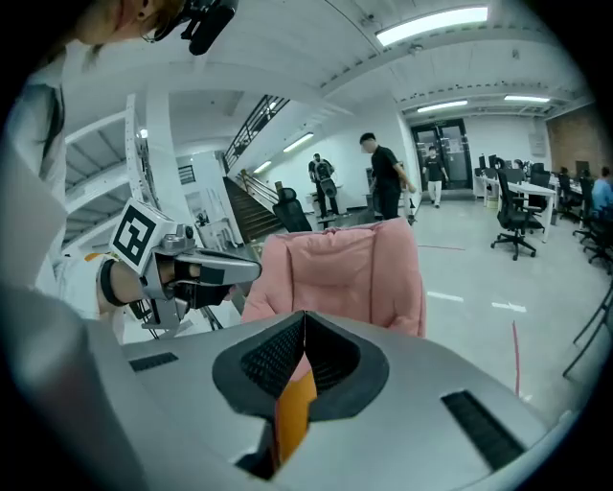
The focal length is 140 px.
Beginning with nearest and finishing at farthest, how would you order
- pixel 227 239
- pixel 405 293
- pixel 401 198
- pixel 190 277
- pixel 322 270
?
1. pixel 190 277
2. pixel 405 293
3. pixel 322 270
4. pixel 401 198
5. pixel 227 239

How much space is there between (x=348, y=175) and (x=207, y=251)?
3972mm

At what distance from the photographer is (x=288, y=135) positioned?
12.409 feet

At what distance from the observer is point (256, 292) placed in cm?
58.4

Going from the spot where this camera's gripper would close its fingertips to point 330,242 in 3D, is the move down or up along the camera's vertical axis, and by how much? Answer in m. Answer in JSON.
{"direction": "up", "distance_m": 0.055}

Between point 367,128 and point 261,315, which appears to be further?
point 367,128

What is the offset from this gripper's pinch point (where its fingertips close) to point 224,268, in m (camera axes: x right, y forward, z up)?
(-0.088, 0.045, 0.023)

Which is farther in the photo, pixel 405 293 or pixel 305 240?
pixel 305 240

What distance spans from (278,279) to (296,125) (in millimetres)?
4185

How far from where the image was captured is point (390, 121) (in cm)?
234.3

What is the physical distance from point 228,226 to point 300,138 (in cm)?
301.6

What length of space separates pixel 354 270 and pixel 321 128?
4.396 metres

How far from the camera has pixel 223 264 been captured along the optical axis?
0.151 metres

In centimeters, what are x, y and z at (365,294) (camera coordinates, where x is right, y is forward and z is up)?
(21.1, 49.2, -19.1)

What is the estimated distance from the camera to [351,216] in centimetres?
332.6

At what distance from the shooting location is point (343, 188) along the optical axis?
3766 mm

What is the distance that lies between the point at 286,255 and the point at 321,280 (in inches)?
7.68

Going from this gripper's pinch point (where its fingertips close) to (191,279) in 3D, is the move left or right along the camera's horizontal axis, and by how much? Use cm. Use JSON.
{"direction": "left", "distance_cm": 12.9}

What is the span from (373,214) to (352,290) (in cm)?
319.0

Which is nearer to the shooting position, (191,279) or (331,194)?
(191,279)

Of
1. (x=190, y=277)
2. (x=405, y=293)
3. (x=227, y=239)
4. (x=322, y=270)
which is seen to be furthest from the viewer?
(x=227, y=239)

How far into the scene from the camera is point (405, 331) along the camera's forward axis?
29.8 centimetres

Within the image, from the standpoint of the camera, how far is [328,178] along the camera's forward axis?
3.048 metres

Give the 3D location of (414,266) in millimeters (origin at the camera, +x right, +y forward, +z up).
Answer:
(305, 358, -67)

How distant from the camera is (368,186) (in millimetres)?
3275

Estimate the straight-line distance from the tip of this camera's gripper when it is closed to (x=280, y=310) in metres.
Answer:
0.557

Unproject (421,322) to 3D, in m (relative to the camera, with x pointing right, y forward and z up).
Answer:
(0.291, 0.285, -0.204)
